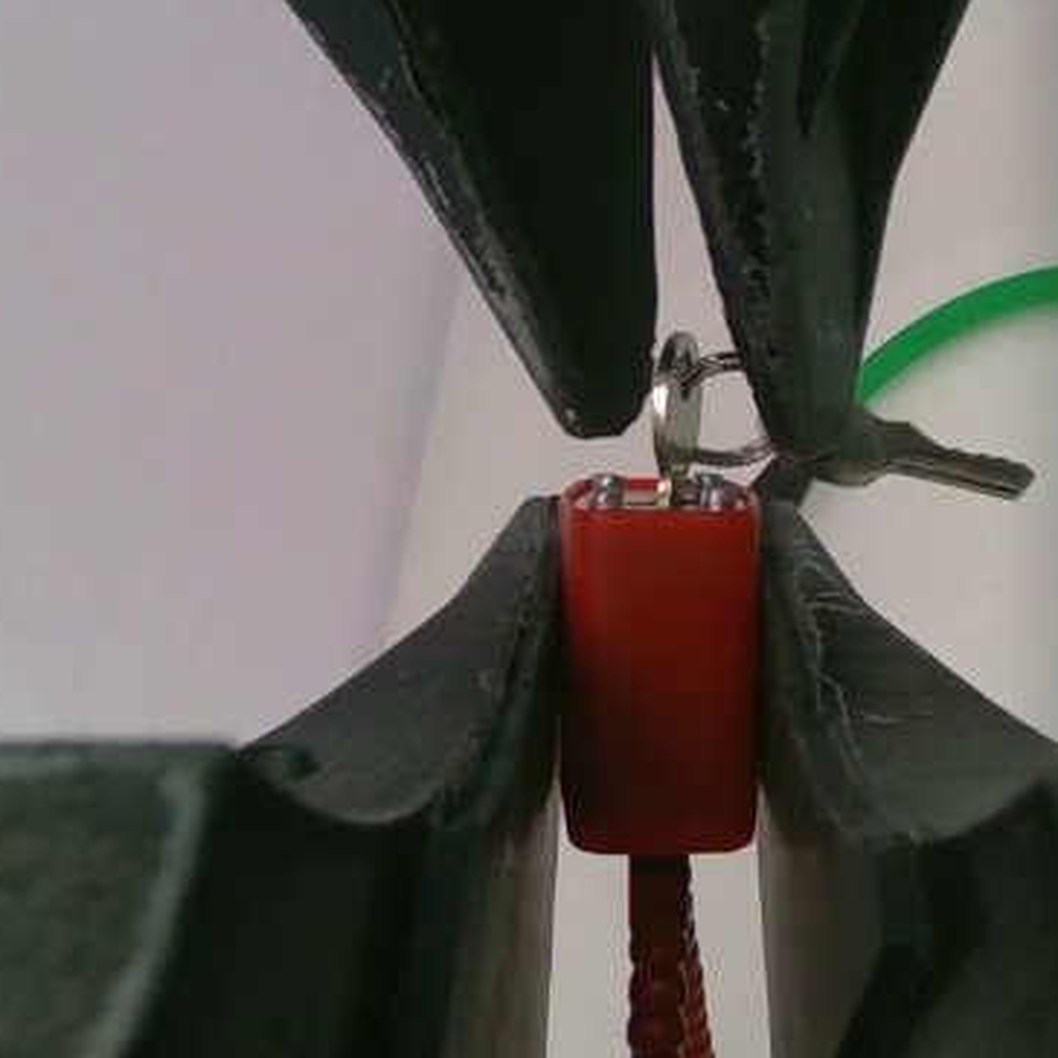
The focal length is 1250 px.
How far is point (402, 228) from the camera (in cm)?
92.0
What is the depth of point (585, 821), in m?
0.109
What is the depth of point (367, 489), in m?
0.850
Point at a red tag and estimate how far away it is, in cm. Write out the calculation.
Position in the image: (664, 582)
Edge pixels: (659, 507), (659, 853)
Apparent span = 853 - 507 = 346 px
Real span ≈ 3.0 cm
Depth = focal length * real span / apparent span = 1250 * 3.0 / 346 = 10.8 cm
